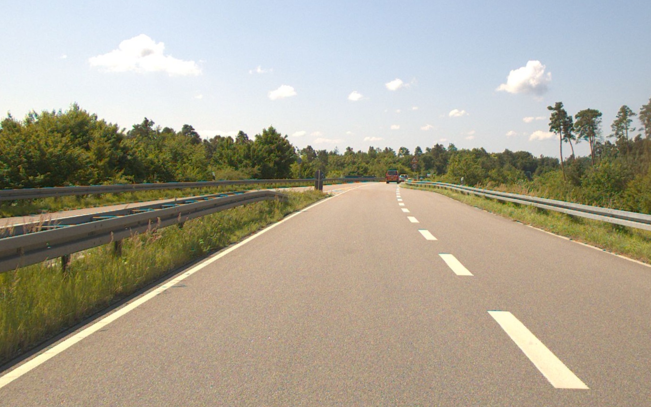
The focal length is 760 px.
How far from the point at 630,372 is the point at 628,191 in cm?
7172

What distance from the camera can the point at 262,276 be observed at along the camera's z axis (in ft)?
36.1

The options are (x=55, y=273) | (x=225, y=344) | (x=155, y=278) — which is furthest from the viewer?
(x=155, y=278)

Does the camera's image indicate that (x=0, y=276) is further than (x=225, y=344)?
Yes

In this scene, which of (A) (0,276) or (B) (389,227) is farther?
(B) (389,227)

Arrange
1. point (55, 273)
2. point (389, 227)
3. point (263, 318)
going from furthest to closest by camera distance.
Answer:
point (389, 227) > point (55, 273) > point (263, 318)

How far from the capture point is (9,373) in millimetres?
5914

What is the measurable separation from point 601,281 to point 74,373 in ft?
25.1

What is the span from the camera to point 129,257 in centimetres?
1152

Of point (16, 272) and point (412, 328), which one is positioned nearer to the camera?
point (412, 328)

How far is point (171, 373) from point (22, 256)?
256 centimetres

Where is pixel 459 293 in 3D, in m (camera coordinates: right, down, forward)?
(1.72, 1.10, 9.71)

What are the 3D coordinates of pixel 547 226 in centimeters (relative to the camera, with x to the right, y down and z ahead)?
(635, 64, 2149)

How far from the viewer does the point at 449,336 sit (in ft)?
23.9

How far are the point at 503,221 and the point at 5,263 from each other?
63.4ft

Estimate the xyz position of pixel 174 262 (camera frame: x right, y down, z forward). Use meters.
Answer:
(-2.34, 0.87, 12.01)

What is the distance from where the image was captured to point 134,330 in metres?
7.34

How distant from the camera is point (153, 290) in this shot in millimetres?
9730

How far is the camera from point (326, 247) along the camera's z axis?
1541cm

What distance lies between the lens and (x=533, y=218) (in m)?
23.4

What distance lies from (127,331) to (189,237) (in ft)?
23.5

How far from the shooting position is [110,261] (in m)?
11.0

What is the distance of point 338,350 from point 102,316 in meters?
2.82
